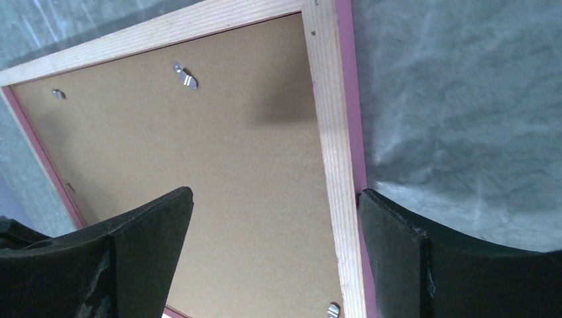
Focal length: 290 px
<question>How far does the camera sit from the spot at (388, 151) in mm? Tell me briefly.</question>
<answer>About 149 millimetres.</answer>
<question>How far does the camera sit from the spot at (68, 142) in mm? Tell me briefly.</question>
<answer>About 338 millimetres.</answer>
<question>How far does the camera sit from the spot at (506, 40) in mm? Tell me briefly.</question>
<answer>About 107 millimetres.</answer>
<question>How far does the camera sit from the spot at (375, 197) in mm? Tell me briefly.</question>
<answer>About 124 millimetres.</answer>
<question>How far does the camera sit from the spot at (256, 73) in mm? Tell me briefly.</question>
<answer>About 164 millimetres.</answer>
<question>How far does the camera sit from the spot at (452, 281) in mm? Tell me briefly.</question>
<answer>About 65 millimetres.</answer>
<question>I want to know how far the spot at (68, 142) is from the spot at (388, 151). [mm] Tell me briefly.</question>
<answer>Looks like 365 millimetres.</answer>
